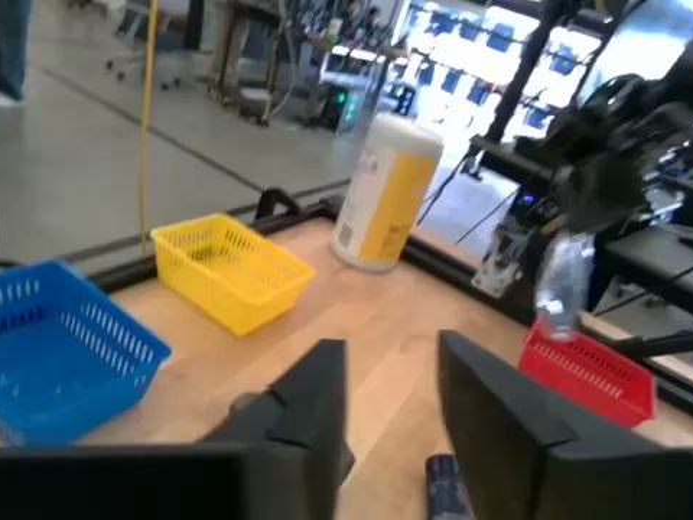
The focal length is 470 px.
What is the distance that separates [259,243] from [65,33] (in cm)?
584.2

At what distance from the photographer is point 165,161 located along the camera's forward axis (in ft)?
10.041

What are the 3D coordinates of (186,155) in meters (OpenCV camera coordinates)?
(-1.116, -0.731, 3.266)

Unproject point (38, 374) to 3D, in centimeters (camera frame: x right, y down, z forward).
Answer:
(-24.2, 9.0, 36.2)

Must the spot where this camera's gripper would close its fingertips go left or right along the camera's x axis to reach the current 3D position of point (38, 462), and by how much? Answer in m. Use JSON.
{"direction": "left", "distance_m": 0.034}

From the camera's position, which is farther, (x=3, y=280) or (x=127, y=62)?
(x=127, y=62)

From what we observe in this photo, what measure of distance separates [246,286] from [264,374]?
0.465 ft

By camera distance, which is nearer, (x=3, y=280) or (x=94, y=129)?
(x=3, y=280)

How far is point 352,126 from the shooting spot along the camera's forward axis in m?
5.185

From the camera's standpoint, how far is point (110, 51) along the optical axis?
483.3 centimetres

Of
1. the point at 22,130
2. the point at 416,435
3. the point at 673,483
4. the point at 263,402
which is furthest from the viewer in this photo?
the point at 22,130

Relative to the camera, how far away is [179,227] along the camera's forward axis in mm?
529

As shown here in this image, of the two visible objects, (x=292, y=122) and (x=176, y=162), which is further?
(x=292, y=122)

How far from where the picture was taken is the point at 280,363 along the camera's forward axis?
471mm

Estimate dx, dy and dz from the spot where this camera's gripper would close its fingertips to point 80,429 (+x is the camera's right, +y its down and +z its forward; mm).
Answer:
(-194, 97, 209)

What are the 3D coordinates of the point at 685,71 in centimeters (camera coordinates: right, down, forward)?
(30.6, -17.0, 42.0)

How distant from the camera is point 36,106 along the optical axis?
3.167 metres

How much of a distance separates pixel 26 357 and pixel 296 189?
302.1cm

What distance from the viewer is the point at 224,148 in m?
3.626

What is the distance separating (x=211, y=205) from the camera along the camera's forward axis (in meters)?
2.703

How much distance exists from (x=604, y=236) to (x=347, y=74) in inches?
169.54

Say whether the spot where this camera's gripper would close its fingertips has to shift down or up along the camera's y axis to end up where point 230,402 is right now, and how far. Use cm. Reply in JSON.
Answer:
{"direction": "down", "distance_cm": 10.4}

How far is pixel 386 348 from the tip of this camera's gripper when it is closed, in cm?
45.0

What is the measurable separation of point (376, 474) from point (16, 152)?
9.510 ft

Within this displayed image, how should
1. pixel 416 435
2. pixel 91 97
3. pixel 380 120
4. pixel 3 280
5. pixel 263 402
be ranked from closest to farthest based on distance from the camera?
pixel 263 402, pixel 3 280, pixel 416 435, pixel 380 120, pixel 91 97

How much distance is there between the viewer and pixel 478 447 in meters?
0.080

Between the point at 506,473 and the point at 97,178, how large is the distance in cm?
287.6
